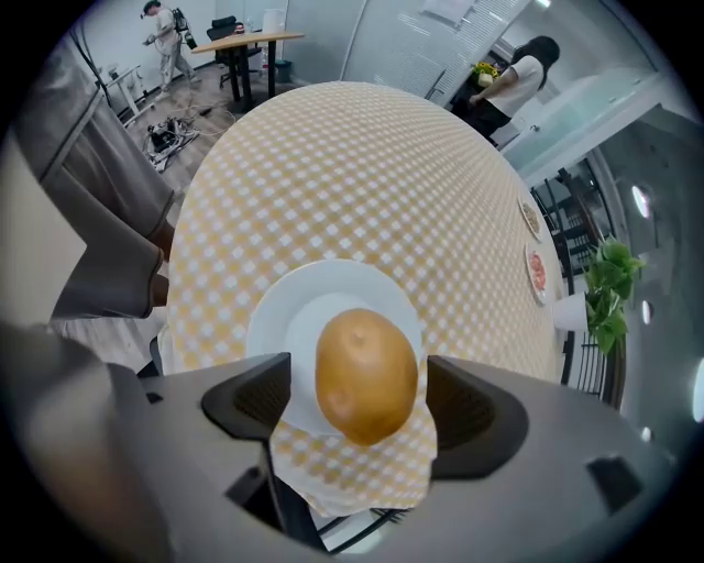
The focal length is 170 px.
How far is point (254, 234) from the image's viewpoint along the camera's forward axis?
0.140 m

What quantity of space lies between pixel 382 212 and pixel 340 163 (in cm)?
8.4

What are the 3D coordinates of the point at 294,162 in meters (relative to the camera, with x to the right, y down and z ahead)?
(-0.073, -0.138, 0.168)

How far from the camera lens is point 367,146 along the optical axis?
0.200 meters

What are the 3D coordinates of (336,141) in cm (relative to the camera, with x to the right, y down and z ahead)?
(-2.7, -18.9, 19.1)

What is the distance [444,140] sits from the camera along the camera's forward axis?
27.0cm

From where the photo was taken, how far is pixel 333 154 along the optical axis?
184 mm

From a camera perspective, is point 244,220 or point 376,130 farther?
point 376,130

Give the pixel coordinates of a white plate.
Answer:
[288, 320]

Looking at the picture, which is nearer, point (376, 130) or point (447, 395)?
point (447, 395)

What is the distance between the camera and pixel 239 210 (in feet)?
0.455

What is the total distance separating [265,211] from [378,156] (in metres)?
0.169

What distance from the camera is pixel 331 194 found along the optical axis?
6.72 inches

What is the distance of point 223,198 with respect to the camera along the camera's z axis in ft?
0.453

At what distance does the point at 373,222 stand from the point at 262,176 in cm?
13.6

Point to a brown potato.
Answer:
(365,373)

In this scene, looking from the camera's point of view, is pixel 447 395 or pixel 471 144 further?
pixel 471 144

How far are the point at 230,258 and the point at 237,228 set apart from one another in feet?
0.103

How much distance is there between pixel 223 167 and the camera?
5.65 inches
